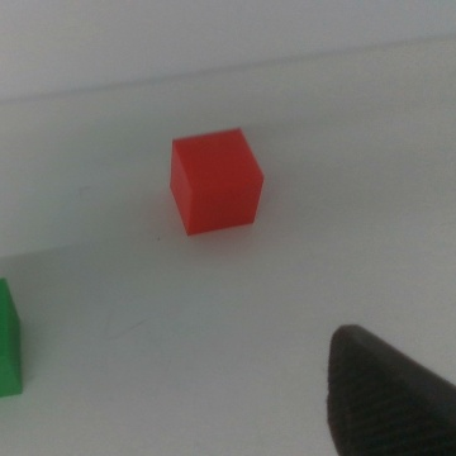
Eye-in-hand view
<question>is the red cube more right than the gripper fingers
Reply YES or NO.</question>
<answer>YES</answer>
<question>What's the remaining forward stroke to the red cube?</question>
<answer>27.3 cm</answer>
